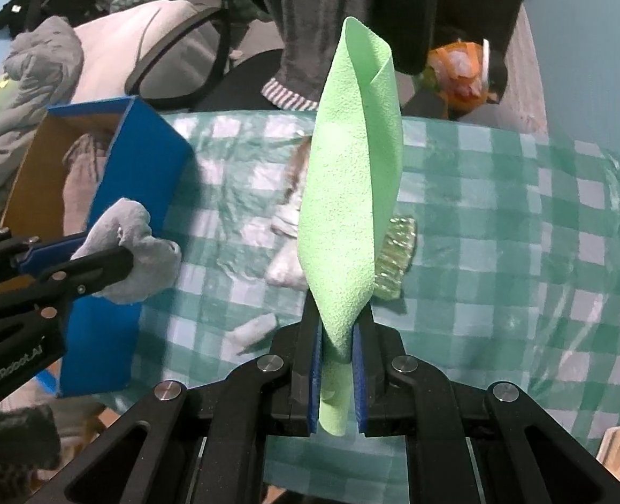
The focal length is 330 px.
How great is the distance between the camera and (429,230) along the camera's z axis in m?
0.29

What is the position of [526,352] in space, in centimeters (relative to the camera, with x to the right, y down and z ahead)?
(19.3, 9.7, 24.3)

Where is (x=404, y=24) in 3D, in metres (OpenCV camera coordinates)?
(0.134, -0.332, 0.387)

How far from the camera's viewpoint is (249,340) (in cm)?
29.5

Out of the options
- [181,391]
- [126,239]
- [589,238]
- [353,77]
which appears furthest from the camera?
[589,238]

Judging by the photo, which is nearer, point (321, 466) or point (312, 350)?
point (312, 350)

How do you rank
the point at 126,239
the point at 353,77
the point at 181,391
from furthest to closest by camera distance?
the point at 126,239 → the point at 353,77 → the point at 181,391

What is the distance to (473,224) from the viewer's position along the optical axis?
0.28 m

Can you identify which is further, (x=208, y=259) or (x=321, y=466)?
(x=208, y=259)

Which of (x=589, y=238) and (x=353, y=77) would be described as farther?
(x=589, y=238)

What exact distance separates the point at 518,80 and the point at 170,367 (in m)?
1.05

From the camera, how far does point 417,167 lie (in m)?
0.31

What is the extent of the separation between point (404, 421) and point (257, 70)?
771mm

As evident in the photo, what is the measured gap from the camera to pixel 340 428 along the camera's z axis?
5.59 inches

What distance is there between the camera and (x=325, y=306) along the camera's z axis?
105 millimetres

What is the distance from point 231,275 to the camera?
0.33 m

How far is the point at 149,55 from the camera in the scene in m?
0.56

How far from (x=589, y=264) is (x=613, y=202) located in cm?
8.0

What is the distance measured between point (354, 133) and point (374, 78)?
23 mm

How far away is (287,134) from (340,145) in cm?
26.6

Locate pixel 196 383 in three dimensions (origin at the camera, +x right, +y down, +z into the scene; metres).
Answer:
(-0.120, 0.139, 0.314)

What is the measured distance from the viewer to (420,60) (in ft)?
1.36

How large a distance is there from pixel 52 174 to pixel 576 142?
69.5 cm
